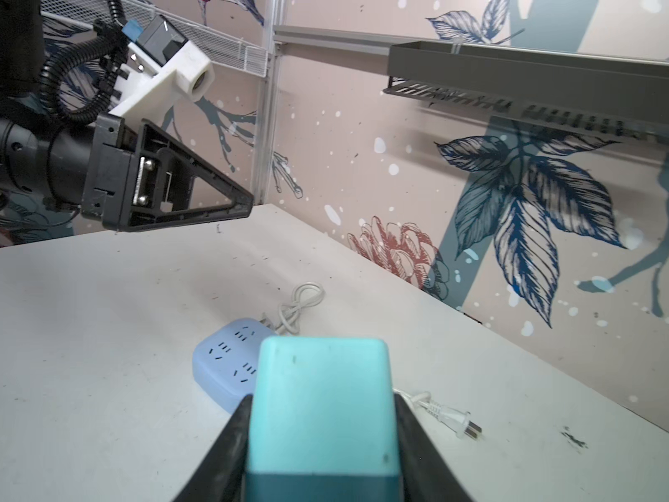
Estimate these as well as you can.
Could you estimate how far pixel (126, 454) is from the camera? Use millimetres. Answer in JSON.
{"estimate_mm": 249}
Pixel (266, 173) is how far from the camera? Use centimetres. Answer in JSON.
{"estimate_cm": 85.0}
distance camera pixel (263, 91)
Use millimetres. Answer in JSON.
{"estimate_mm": 750}
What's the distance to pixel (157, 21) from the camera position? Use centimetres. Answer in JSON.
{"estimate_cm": 19.9}
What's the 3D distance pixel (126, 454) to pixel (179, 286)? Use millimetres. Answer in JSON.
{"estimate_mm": 243}
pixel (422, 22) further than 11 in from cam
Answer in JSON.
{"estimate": true}
